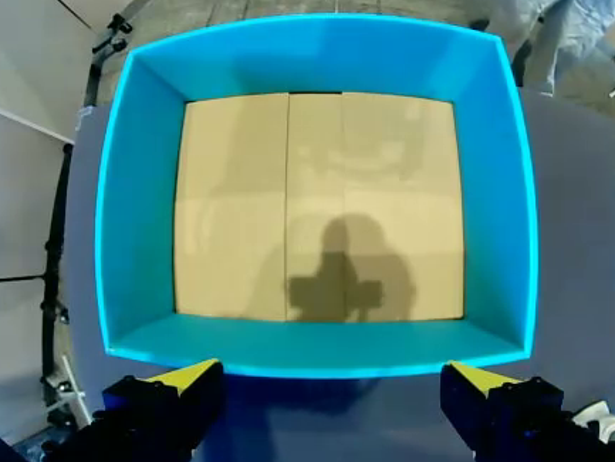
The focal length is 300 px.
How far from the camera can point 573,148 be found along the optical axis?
32.2 centimetres

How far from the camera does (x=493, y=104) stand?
0.233 m

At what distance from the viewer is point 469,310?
0.303 metres

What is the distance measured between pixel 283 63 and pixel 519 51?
137.1cm

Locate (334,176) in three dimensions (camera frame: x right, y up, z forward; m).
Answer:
(0.031, 0.063, 0.343)

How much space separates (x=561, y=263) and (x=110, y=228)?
1.802ft

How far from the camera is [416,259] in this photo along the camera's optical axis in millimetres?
329

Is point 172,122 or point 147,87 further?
point 172,122

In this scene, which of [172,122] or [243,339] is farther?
[172,122]

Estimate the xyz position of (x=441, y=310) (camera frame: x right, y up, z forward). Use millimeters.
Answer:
(157, -93, 321)

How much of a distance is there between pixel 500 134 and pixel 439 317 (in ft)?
0.713

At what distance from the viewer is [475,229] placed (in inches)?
11.70

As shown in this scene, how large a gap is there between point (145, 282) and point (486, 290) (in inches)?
14.23

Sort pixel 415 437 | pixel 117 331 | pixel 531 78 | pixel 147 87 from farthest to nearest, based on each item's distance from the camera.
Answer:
pixel 531 78
pixel 415 437
pixel 147 87
pixel 117 331

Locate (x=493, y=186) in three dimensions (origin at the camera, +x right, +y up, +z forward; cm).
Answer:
(18.1, 4.7, 25.3)

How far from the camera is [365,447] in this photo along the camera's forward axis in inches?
12.57

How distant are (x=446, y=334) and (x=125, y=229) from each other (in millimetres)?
334

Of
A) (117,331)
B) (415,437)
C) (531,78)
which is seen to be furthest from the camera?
(531,78)

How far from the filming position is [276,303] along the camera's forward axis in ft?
1.108

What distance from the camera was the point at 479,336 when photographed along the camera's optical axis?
0.244 metres

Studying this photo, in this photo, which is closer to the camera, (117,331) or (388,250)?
(117,331)

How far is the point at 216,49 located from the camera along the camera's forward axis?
0.255 m

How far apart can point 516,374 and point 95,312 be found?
62.1 centimetres
